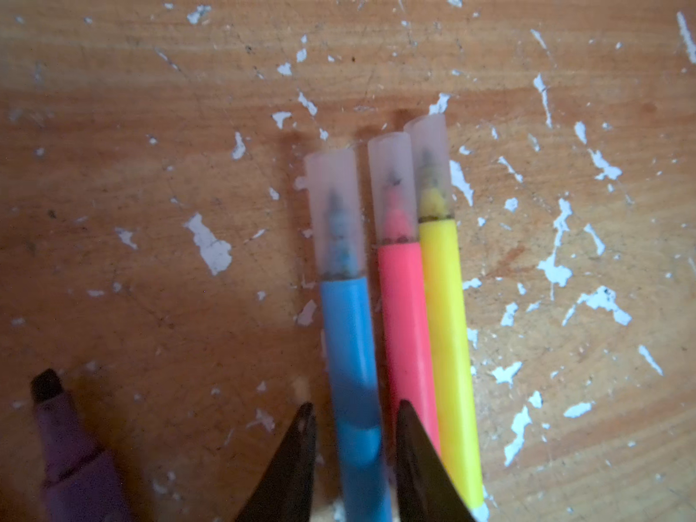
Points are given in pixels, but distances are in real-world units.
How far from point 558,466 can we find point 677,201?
136 millimetres

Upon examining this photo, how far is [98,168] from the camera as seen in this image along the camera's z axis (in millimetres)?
92

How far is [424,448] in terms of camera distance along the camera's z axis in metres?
0.074

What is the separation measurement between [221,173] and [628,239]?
0.183m

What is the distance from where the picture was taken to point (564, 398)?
0.129m

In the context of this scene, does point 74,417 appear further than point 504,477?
No

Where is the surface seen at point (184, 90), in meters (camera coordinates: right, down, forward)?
(-0.055, -0.054, 0.097)

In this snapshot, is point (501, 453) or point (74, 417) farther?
point (501, 453)

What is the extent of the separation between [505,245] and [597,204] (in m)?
0.054

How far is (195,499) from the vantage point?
3.85 inches

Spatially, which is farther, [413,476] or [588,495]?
[588,495]

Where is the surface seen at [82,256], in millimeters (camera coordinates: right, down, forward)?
(-82, -1, 91)

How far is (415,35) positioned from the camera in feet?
0.380

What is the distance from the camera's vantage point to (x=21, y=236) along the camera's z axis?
0.288 ft

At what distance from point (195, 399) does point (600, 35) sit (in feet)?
0.747

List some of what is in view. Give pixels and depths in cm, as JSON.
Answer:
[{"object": "purple pen", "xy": [65, 452], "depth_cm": 8.3}, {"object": "blue pen", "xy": [349, 335], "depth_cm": 9.6}, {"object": "pink-red pen", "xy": [404, 317], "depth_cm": 10.0}]

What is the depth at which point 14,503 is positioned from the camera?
8.8cm

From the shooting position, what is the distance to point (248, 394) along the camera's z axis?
0.101 metres
